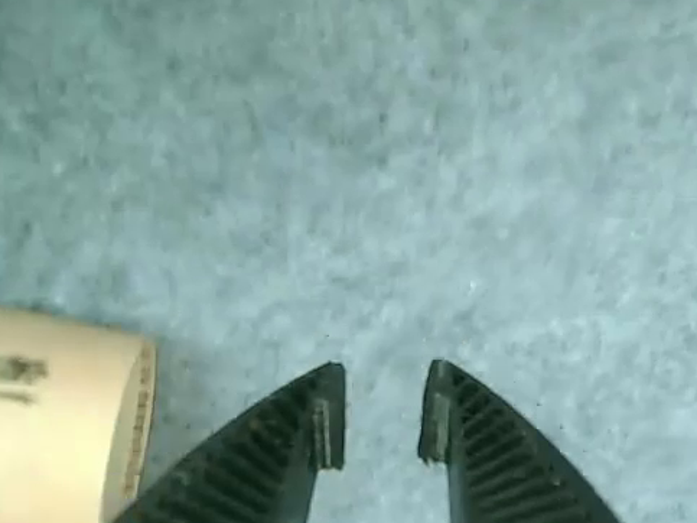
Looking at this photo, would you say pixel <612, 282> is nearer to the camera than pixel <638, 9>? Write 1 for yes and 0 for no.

0

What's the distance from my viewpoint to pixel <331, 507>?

approx. 21cm

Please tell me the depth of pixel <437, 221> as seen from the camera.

approx. 17cm

